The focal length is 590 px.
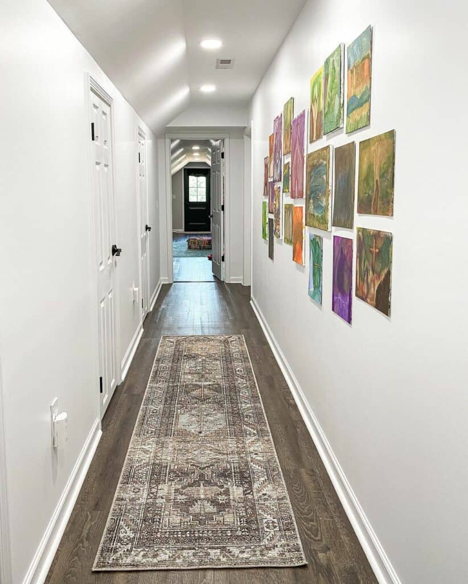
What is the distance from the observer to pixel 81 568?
2.09 meters

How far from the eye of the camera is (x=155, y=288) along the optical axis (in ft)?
24.8

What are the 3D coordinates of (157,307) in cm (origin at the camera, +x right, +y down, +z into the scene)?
(-90, 18, 692)

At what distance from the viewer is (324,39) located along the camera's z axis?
9.60 ft

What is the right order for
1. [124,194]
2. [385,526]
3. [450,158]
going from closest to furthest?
1. [450,158]
2. [385,526]
3. [124,194]

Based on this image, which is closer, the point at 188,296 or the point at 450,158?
the point at 450,158

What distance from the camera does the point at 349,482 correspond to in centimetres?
249

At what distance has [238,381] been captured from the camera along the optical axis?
4203 millimetres

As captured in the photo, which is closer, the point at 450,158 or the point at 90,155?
the point at 450,158

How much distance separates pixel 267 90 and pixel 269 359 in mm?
2431

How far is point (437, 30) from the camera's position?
1556 mm

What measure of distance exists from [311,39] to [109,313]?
6.68 ft

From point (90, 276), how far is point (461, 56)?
218 centimetres

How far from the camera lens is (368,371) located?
2215mm

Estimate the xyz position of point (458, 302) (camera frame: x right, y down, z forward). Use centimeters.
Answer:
(55, 3, 142)

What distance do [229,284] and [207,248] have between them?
5264 millimetres

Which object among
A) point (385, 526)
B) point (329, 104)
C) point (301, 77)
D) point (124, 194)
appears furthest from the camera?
point (124, 194)

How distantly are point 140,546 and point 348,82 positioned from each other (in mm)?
2034

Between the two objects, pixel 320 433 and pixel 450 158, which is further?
pixel 320 433

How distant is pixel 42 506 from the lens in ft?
6.88

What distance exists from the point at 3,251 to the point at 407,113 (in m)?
1.27

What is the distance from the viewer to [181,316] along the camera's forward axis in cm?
639

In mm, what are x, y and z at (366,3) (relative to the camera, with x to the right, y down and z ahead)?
(500, -1083, 2205)
